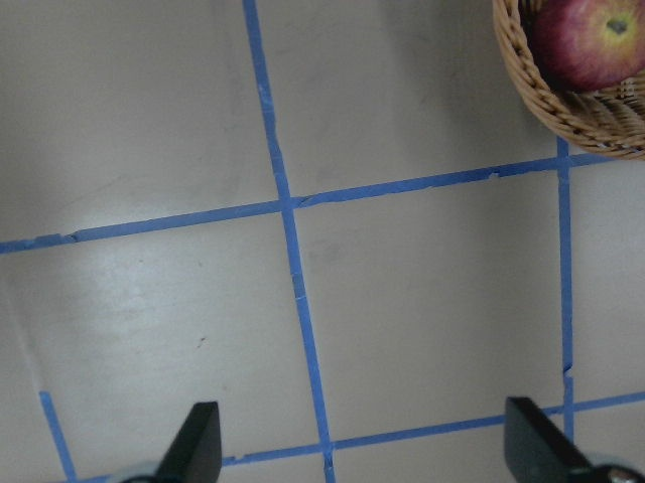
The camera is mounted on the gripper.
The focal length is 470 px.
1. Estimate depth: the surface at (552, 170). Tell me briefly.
15.5 inches from the camera.
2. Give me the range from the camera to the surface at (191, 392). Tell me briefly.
About 16.9 inches from the camera.
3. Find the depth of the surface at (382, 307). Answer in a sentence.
The depth is 16.4 inches.
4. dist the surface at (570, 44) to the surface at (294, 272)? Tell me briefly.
approx 10.4 inches
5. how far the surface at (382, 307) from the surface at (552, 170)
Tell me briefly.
7.3 inches or so.
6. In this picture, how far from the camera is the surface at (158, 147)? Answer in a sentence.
The surface at (158, 147) sits about 14.8 inches away.
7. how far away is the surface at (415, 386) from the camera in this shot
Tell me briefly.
17.2 inches or so.
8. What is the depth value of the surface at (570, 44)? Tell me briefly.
About 12.1 inches.
